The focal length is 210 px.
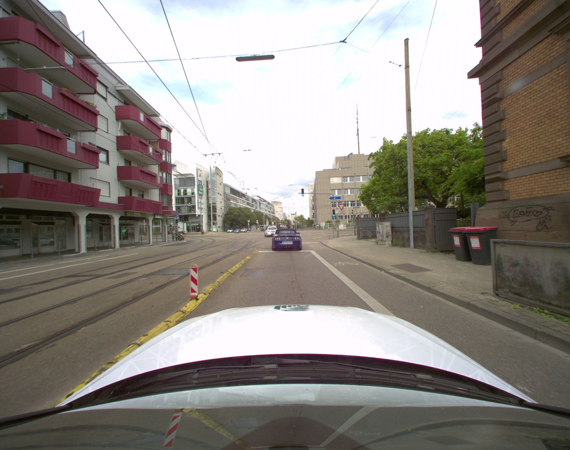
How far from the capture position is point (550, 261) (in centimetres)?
299

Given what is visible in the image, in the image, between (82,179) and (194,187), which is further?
(194,187)

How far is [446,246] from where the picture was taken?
8826 mm

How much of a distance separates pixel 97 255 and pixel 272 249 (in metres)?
12.8

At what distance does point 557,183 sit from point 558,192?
216 millimetres

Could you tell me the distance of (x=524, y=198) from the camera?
18.4ft

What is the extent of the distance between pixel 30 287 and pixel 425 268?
11.7 m

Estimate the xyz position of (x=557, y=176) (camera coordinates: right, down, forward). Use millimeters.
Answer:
(6490, -1136, 4954)

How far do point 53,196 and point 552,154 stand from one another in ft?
71.4

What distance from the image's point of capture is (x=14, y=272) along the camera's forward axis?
943 cm

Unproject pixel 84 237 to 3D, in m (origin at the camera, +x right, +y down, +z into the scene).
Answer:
(-15.03, 0.92, 16.37)

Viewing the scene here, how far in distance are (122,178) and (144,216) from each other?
474 centimetres

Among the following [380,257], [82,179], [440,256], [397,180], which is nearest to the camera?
[440,256]

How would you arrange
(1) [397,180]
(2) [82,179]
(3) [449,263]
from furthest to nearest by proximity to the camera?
1. (1) [397,180]
2. (2) [82,179]
3. (3) [449,263]

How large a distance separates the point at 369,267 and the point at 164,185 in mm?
27079

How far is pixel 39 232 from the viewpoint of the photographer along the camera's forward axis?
16.7 m

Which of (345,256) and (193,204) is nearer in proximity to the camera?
(345,256)

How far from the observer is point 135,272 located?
25.9 ft

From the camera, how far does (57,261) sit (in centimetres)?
1256

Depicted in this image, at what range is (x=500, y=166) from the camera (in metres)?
6.22

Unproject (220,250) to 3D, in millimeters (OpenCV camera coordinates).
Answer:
(-4376, 1735, 14803)

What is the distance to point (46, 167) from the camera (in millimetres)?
13985

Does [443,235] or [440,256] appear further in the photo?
[443,235]
